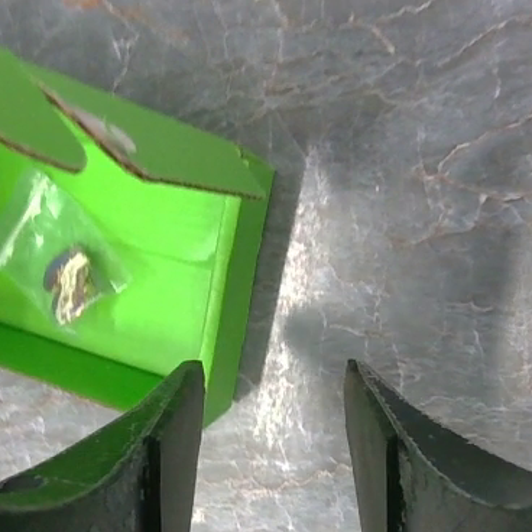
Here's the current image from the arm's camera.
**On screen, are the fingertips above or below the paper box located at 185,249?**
below

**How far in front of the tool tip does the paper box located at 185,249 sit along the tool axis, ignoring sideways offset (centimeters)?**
5.4 cm

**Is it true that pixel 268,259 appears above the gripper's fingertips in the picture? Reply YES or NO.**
YES

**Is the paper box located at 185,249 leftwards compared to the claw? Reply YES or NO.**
YES

